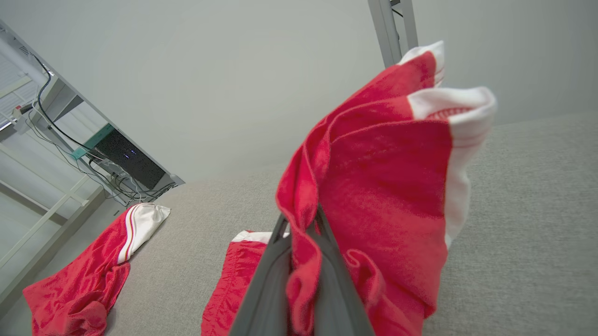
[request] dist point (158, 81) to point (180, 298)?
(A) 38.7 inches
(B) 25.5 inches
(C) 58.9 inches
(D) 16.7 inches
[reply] B
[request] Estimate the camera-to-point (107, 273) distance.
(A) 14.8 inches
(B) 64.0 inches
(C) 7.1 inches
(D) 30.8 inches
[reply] A
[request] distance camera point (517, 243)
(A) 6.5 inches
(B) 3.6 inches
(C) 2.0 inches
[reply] A
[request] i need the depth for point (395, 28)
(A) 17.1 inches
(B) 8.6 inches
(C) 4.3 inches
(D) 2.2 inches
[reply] A
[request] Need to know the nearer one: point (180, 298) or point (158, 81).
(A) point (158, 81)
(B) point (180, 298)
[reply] B
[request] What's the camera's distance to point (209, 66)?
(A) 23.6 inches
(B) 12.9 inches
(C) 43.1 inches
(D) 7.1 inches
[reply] A
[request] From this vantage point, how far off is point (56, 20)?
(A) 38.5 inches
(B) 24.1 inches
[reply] B
